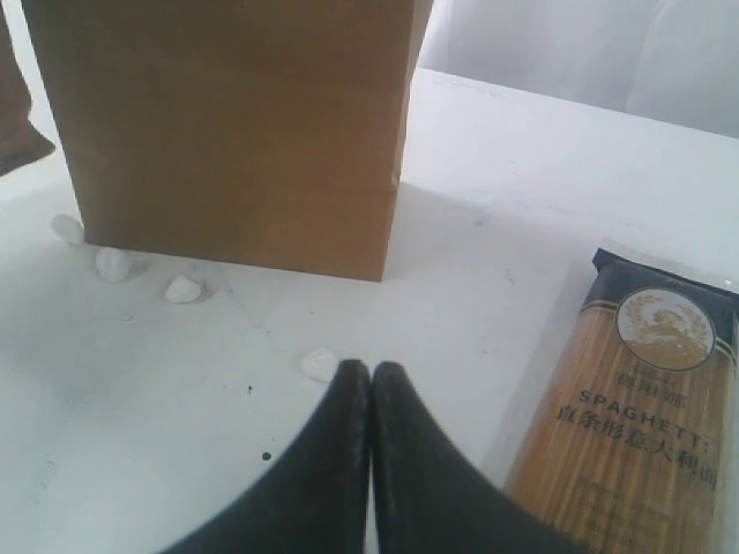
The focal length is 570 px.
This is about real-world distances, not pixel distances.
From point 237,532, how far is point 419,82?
678mm

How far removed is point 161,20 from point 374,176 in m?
0.138

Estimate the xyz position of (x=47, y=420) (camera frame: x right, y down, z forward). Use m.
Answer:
(-0.162, 0.085, 0.291)

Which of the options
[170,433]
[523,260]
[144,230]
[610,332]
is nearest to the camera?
[170,433]

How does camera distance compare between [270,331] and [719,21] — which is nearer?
[270,331]

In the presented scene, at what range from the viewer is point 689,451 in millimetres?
265

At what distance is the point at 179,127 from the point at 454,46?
53.9 centimetres

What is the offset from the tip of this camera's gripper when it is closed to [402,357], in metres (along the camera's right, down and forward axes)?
(0.021, 0.031, 0.220)

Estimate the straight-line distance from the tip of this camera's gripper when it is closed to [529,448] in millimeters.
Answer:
192

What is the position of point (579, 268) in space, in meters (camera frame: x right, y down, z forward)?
(0.155, 0.011, 0.421)

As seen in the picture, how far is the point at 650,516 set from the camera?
240 mm

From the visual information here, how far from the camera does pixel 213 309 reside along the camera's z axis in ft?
1.183

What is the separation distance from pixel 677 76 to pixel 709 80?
0.113 feet

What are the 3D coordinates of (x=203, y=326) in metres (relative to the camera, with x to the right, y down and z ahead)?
(-0.101, 0.045, 0.349)

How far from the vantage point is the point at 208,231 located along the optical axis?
0.380 metres

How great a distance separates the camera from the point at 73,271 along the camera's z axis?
1.247ft

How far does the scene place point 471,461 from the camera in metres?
0.289

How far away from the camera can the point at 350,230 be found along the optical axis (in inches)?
14.30

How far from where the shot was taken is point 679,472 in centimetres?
25.6

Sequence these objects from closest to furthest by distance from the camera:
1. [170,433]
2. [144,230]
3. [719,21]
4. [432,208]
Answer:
[170,433] → [144,230] → [432,208] → [719,21]

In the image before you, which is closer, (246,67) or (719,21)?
(246,67)

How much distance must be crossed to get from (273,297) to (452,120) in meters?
0.329

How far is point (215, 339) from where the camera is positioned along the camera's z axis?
0.341 meters

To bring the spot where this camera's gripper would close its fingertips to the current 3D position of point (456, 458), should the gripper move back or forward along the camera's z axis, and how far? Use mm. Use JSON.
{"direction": "back", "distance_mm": 39}

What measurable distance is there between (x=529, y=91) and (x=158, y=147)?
56.4 cm

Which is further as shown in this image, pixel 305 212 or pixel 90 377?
pixel 305 212

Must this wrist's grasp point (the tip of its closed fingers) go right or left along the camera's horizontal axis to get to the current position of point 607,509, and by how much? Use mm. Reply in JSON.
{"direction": "right", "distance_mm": 102}
